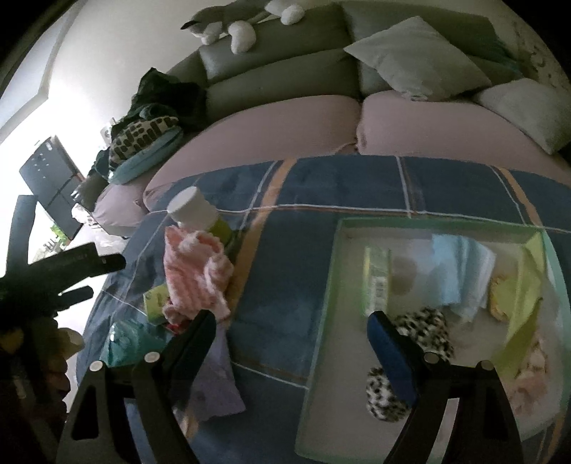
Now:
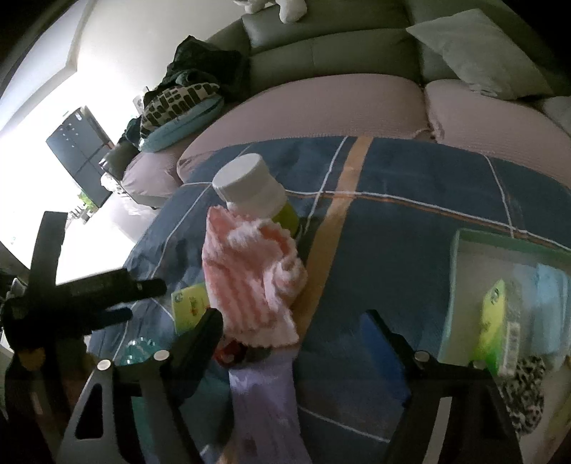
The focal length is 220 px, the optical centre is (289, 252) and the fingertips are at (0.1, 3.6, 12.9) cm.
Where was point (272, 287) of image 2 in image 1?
[208, 277]
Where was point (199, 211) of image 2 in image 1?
[162, 233]
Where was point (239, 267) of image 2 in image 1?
[188, 268]
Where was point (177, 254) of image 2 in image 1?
[147, 268]
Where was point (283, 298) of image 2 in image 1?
[216, 284]
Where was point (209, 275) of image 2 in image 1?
[169, 275]
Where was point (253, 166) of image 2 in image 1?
[191, 195]
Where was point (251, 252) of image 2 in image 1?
[194, 255]
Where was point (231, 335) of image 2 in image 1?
[183, 313]
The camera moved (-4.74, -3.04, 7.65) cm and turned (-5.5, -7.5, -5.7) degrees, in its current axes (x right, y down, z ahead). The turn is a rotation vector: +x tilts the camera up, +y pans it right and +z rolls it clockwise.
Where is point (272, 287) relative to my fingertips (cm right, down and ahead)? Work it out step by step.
In image 1: (208, 277)
Lens distortion: small
Corrected for the turn = (208, 277) rotated by (5.5, 7.5, 5.7) degrees = (239, 249)
Parallax in y = 249 - 287 = -38 px
Pixels from centre = 249 - 252 = -3 px
Depth = (focal length · move down - pixels from centre · move ahead) / parallax = (220 · (-3.04) - (-3) · 7.65) / (-38) = (-668.8 - (-22.95)) / (-38) = -645.85 / (-38) = 17.0 cm
Right of the camera = (x - centre x) · depth / focal length = (272 - 289) · 17.0 / 220 = -1.3 cm
Down from the camera = (y - centre y) · depth / focal length = (287 - 252) · 17.0 / 220 = 2.7 cm
Offset = (right, down, depth) - fingertips = (-1.3, 2.7, 17.0) - (0.1, 3.6, 12.9) = (-1.4, -0.9, 4.1) cm
Is that point where the fingertips would close? no
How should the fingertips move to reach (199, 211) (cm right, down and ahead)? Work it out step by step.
In image 1: (162, 233)
Lens distortion: too large to triangulate
Depth by eye ≈ 31.2 cm
Right of the camera ≈ -13.7 cm
Down from the camera ≈ -6.2 cm
Offset = (right, down, depth) - fingertips = (-13.7, -6.2, 31.2) - (0.1, 3.6, 12.9) = (-13.8, -9.8, 18.3) cm
Is that point where the fingertips would close? no
